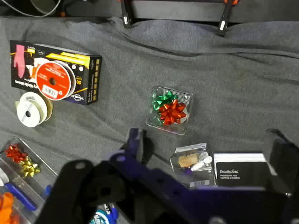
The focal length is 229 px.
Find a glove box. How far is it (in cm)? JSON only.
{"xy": [93, 80], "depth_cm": 62.2}
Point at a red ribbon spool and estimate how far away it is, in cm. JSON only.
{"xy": [53, 80], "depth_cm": 58.5}
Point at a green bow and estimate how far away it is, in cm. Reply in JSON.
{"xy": [163, 99], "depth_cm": 59.6}
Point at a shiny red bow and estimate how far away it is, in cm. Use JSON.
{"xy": [172, 112], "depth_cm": 56.3}
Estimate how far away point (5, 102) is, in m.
0.746
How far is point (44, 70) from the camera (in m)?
0.571
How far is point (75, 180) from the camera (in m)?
0.096
